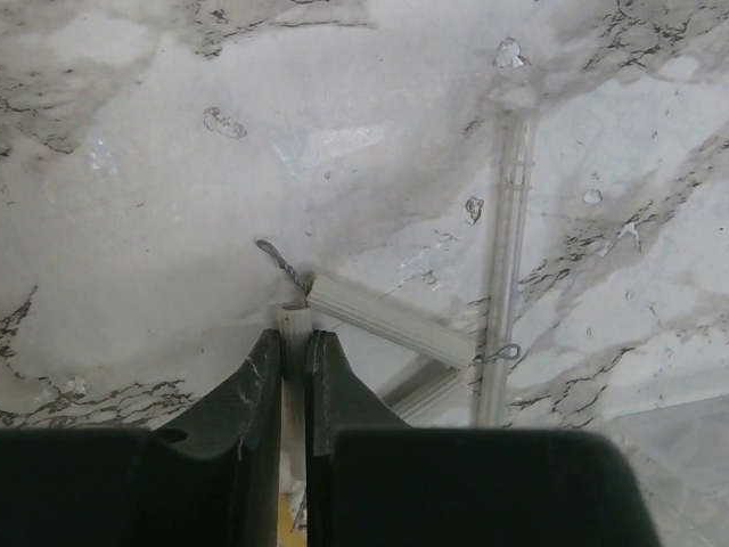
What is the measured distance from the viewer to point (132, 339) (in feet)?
0.461

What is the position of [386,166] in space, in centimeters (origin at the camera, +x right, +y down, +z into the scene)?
(0.6, -3.1, 14.7)

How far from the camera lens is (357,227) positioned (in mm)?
149

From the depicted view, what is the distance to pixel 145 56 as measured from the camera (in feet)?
0.407

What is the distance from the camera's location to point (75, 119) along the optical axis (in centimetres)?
12.3

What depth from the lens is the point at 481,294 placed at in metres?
0.165

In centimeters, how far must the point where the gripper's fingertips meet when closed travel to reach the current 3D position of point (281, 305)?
1.2

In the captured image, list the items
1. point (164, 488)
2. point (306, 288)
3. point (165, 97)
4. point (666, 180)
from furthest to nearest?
point (666, 180) > point (306, 288) > point (165, 97) > point (164, 488)

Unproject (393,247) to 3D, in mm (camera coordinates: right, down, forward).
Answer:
(9, -8, 153)

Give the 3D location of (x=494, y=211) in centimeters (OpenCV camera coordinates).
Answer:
(4.1, -1.9, 15.9)

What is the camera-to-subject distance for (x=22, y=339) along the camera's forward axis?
133 millimetres

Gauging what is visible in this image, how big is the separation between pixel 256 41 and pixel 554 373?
0.145 meters

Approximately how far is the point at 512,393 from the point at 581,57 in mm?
111

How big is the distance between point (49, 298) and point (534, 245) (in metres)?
0.149

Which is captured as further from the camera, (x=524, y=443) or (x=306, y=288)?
(x=306, y=288)

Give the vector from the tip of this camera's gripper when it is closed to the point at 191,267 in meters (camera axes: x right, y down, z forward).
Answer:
(-0.031, -0.022, -0.008)

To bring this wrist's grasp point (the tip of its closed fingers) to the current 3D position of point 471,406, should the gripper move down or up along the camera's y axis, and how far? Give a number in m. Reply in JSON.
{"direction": "down", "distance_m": 0.026}

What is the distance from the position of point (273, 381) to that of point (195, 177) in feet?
0.217

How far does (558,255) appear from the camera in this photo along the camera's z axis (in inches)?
6.63

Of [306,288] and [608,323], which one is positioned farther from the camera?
[608,323]

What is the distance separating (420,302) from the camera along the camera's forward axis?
0.160m

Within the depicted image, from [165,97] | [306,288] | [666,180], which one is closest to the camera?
[165,97]

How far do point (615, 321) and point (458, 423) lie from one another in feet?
0.217

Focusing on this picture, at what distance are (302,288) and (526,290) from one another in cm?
7.5

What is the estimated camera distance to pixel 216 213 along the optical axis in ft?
0.453

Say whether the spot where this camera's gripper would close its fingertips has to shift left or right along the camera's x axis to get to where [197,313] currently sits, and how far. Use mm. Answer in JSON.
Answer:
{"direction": "left", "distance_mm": 31}

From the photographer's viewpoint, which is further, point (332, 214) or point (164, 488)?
point (332, 214)
